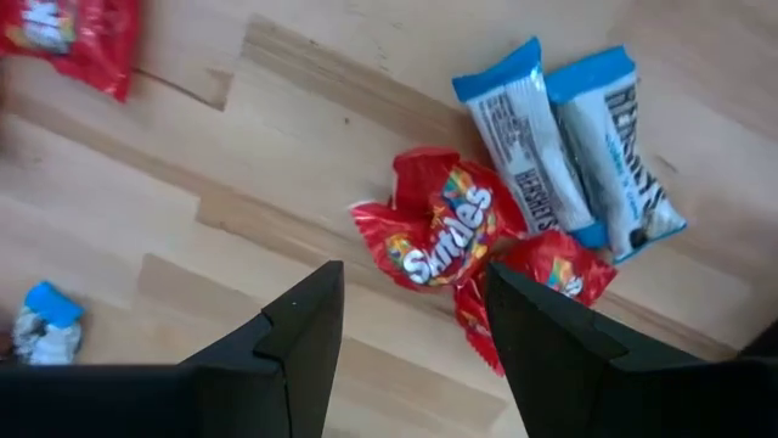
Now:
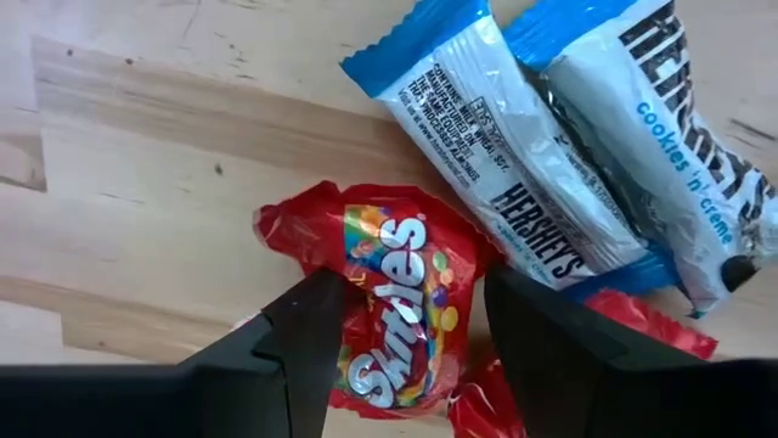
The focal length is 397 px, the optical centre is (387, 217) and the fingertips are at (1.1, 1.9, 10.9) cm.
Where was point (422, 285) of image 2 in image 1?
[476, 229]
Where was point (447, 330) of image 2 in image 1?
[477, 257]
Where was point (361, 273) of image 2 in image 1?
[442, 206]
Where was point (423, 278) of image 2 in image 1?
[479, 225]
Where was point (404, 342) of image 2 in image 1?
[448, 253]
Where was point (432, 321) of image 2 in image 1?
[472, 250]
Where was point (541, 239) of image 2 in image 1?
[537, 204]
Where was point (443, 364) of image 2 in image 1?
[465, 272]
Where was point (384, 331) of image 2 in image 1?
[436, 242]
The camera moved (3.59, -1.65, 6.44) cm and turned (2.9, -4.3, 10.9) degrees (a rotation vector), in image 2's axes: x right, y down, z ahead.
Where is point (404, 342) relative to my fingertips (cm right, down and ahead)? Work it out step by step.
Same point in image 1: (448, 253)
Lens distortion: small
Without the rotation = (448, 253) rotated by (-2.9, 4.3, -10.9) degrees = (487, 259)
Shift in x = 487 - 404 = 83 px
Pixels from centre = 487 - 387 = 100 px
Depth = (focal length * move right - pixels from centre * move ahead) / shift = (397 * 3.59 - 100 * 6.44) / 83 = (1425.23 - 644) / 83 = 781.23 / 83 = 9.4 cm
Right of the camera = (x - centre x) * depth / focal length = (404 - 387) * 9.4 / 397 = 0.4 cm
Down from the camera = (y - centre y) * depth / focal length = (342 - 217) * 9.4 / 397 = 3.0 cm
Offset = (right, down, depth) - fingertips = (0.4, 3.0, 9.4) - (1.1, 1.9, 10.9) = (-0.7, 1.1, -1.5) cm
If I closed now, would that point be between the fingertips? yes
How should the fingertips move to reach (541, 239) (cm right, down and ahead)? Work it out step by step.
Same point in image 1: (537, 204)
Lens distortion: small
Without the rotation = (537, 204) rotated by (-2.9, 4.3, -10.9) degrees = (568, 192)
Shift in y = 192 - 239 = -47 px
Pixels from centre = 192 - 217 = -25 px
Depth = (focal length * move down - pixels from centre * move ahead) / shift = (397 * (-1.65) - (-25) * 6.44) / (-47) = (-655.05 - (-161)) / (-47) = -494.05 / (-47) = 10.5 cm
Right of the camera = (x - centre x) * depth / focal length = (541 - 387) * 10.5 / 397 = 4.1 cm
Down from the camera = (y - centre y) * depth / focal length = (239 - 217) * 10.5 / 397 = 0.6 cm
Offset = (right, down, depth) - fingertips = (4.1, 0.6, 10.5) - (1.1, 1.9, 10.9) = (3.0, -1.3, -0.4) cm
If I closed now, would that point be between the fingertips? maybe
